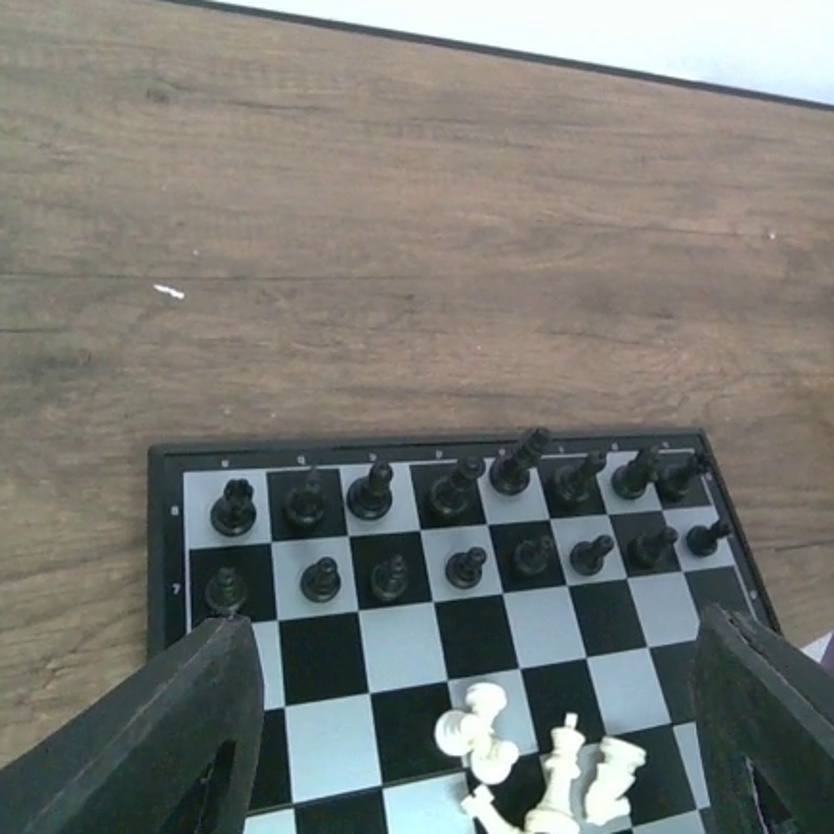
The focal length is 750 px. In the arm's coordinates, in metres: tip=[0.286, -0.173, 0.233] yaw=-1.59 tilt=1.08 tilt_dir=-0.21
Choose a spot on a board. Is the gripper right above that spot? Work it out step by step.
Board: at (362, 672)
Going straight down, the gripper lands at: (284, 814)
Offset right in the picture ≈ 0.024 m
Offset up in the picture ≈ 0.048 m
Picture right, in the arm's axes = (cos(yaw), sin(yaw)) = (cos(-1.59), sin(-1.59)) = (-0.019, -1.000)
Picture up, in the arm's axes = (-sin(yaw), cos(yaw)) = (1.000, -0.019)
Move = offset right · picture right + offset up · picture up = 0.024 · (-0.019, -1.000) + 0.048 · (1.000, -0.019) = (0.048, -0.025) m
Goal = tip + move = (0.286, -0.173) + (0.048, -0.025) = (0.334, -0.198) m
Length of the move = √(0.048² + (-0.025)²) = 0.054 m
Lined up (within 0.02 m)? 0.054 ≥ 0.02, so no
